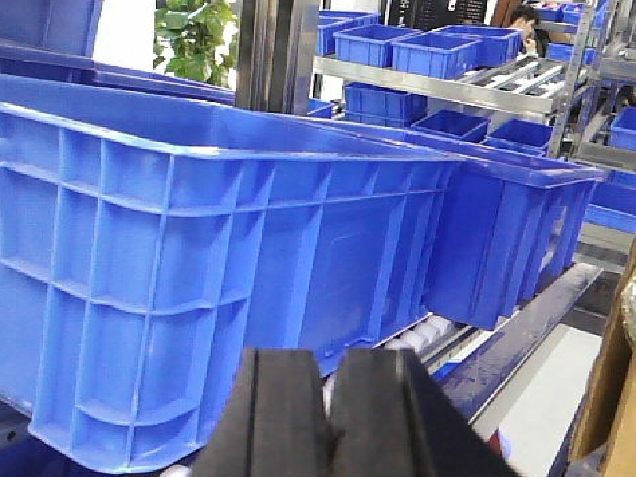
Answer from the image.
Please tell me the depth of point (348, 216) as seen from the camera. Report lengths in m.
0.449 meters

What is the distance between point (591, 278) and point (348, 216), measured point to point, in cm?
59.3 centimeters

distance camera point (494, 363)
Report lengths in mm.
527 millimeters

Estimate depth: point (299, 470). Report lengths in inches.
3.2 inches

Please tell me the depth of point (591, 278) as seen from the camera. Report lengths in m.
0.917 meters

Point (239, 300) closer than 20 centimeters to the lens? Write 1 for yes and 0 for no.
0

